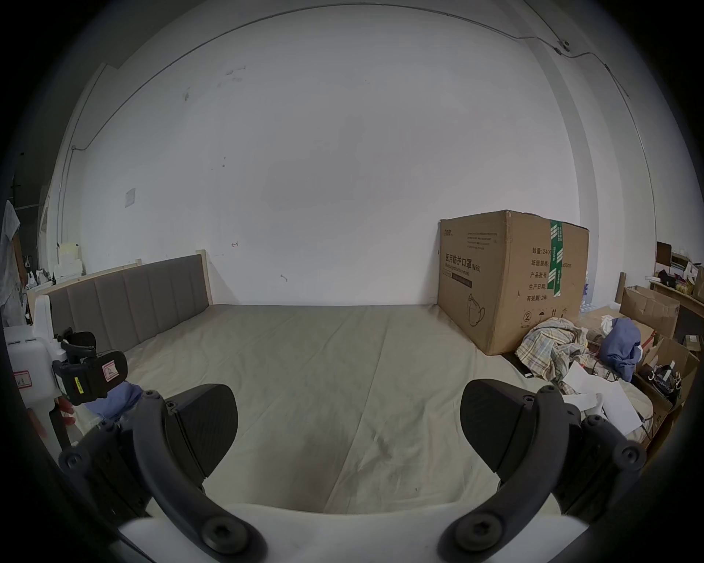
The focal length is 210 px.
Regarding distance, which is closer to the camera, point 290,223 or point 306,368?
point 306,368

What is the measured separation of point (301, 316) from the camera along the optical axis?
84.4 centimetres

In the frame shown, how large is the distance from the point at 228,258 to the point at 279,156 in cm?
57.9

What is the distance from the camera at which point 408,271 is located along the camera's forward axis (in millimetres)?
865

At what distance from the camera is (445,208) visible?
77.7 centimetres

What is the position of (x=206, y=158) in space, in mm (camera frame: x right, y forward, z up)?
(-818, 846, 697)

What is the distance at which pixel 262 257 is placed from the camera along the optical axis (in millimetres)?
945

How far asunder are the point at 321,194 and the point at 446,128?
2.070ft

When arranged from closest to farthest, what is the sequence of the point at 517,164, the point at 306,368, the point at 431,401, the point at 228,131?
the point at 431,401 → the point at 306,368 → the point at 517,164 → the point at 228,131

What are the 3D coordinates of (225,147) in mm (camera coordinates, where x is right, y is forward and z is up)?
(-669, 819, 710)

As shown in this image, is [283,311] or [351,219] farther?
[283,311]

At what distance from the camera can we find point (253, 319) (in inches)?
32.78

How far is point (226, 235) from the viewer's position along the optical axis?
0.946 meters

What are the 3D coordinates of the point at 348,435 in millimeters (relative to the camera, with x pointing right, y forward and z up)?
(-7, 305, -271)

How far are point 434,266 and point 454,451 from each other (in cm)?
72.0

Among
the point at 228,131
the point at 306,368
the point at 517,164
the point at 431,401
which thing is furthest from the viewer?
the point at 228,131

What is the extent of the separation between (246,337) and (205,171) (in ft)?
3.111

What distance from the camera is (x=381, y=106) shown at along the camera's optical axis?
0.690m

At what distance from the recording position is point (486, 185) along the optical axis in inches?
28.31

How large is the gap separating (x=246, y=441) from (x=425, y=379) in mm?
405

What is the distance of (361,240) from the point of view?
860 mm

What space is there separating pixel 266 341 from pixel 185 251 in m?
0.918

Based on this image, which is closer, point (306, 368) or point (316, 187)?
point (306, 368)
